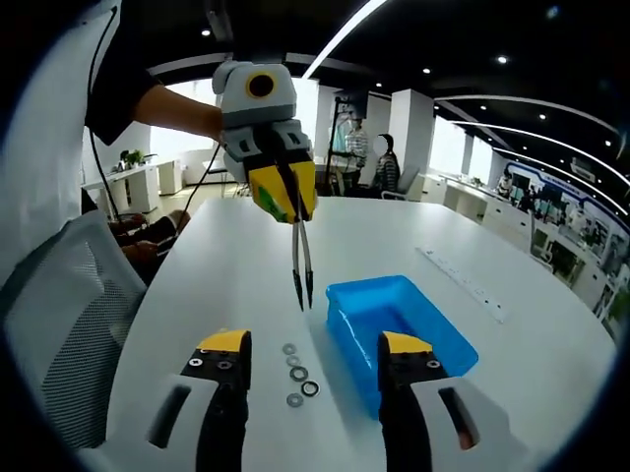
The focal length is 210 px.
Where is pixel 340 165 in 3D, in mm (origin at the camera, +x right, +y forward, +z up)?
(264, 2208, 835)

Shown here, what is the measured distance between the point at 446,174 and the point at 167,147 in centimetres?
654.7

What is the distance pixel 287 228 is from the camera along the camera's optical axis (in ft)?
1.698

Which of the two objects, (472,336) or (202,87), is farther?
(202,87)

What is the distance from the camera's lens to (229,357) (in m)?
0.075

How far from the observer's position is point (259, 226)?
1.692ft

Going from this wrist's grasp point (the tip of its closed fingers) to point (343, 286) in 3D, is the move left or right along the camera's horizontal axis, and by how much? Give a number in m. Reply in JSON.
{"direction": "right", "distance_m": 0.029}

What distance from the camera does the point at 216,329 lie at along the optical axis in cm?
22.0

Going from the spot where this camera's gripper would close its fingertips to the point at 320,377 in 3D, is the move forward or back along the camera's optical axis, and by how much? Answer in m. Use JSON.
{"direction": "forward", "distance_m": 0.057}

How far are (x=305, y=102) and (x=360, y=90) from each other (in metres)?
2.695

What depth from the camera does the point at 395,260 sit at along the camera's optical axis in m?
0.421

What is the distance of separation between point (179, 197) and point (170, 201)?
0.281 meters

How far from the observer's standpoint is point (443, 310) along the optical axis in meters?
0.282

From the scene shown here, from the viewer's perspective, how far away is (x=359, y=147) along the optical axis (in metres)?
2.127

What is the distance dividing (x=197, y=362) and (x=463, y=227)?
91.8 cm

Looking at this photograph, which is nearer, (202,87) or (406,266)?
(406,266)

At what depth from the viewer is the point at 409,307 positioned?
0.255 m

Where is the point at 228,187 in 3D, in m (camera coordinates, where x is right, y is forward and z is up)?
(-1.753, 3.822, 1.067)

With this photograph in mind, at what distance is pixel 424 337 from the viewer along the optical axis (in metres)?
0.220

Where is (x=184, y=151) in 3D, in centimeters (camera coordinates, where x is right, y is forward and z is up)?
(-280.2, 349.2, 188.7)

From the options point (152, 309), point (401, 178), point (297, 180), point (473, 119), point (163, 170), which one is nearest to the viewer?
point (297, 180)

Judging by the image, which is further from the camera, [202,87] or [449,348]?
[202,87]

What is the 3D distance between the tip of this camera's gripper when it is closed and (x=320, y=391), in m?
0.097

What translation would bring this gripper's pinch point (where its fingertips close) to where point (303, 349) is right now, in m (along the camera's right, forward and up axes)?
(-0.019, 0.089, -0.063)

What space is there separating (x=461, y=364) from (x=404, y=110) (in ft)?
15.334

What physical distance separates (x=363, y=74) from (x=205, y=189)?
396.2 centimetres

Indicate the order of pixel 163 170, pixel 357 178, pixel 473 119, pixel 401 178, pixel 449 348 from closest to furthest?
pixel 449 348 < pixel 401 178 < pixel 357 178 < pixel 163 170 < pixel 473 119
